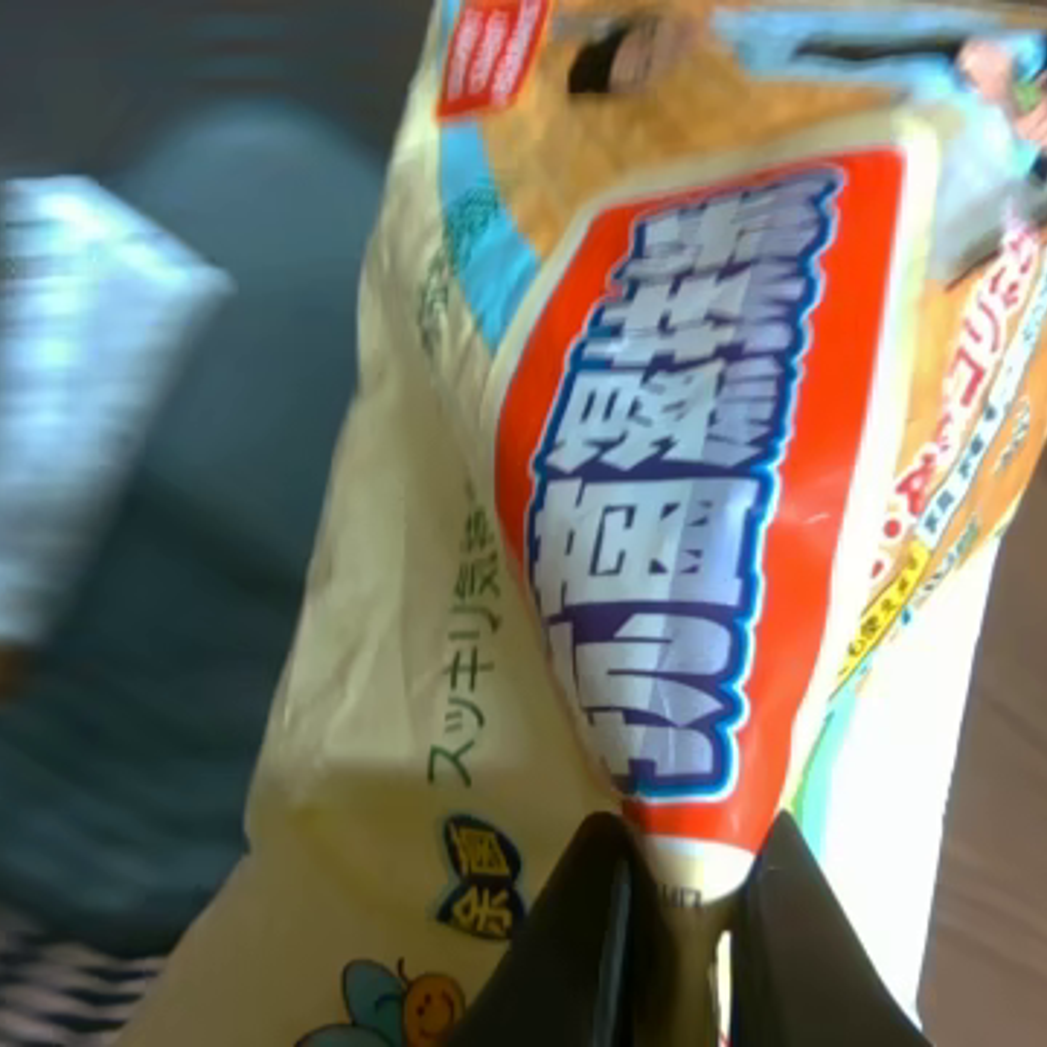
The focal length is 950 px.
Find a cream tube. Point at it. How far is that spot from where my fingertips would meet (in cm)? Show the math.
Where the fingertips would meet: at (653, 860), depth ≈ 9.5 cm
Cream tube: at (106, 301), depth ≈ 41.4 cm
Forward = object depth - fingertip depth = 41.4 - 9.5 = 31.9 cm
Right of the fingertips ≈ -24.5 cm
Down from the fingertips ≈ -13.3 cm
Distance = √(forward² + right² + down²) = √(31.9² + (-24.5)² + (-13.3)²) = 42.4 cm
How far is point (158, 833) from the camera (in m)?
0.386
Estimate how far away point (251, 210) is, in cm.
45.5
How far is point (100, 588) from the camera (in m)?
0.396
